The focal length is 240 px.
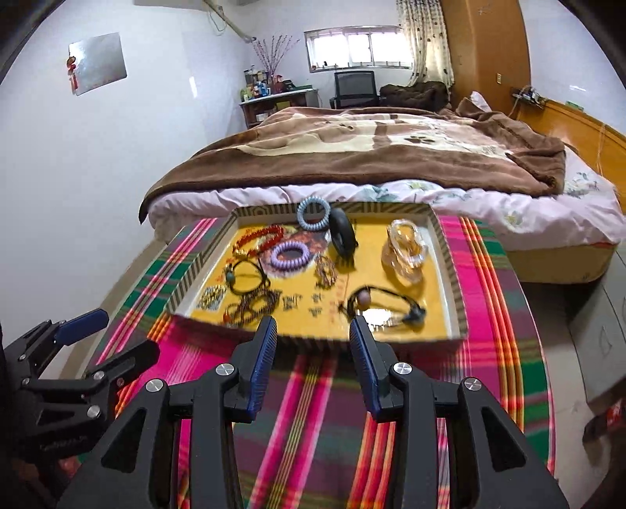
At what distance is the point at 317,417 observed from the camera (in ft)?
0.571

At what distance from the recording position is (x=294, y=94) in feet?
6.676

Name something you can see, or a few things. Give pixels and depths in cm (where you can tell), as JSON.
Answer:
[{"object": "black band", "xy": [342, 231]}, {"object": "blue coil band", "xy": [313, 213]}, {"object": "red bead bracelet", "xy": [260, 238]}, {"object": "shallow box tray", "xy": [454, 274], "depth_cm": 22.4}, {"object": "purple coil band", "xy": [290, 253]}, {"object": "brown blanket", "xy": [372, 149], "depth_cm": 76.6}]

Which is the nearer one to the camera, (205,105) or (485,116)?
(485,116)

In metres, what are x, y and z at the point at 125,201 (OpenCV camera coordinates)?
(-1.105, -0.362, 1.081)

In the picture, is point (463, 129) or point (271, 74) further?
point (271, 74)

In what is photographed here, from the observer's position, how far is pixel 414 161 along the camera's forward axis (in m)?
0.677

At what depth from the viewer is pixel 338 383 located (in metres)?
0.196

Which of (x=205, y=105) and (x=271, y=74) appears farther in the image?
(x=271, y=74)

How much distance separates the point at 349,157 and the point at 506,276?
0.600 meters

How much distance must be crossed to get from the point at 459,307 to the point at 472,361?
0.057 metres

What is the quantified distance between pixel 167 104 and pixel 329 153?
137.9 centimetres

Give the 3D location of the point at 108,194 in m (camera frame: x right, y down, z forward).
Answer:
(-1.139, -0.383, 0.959)

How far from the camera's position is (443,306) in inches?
9.15

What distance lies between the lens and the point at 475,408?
0.167 feet

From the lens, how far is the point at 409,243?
27.0cm

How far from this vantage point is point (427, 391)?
63mm
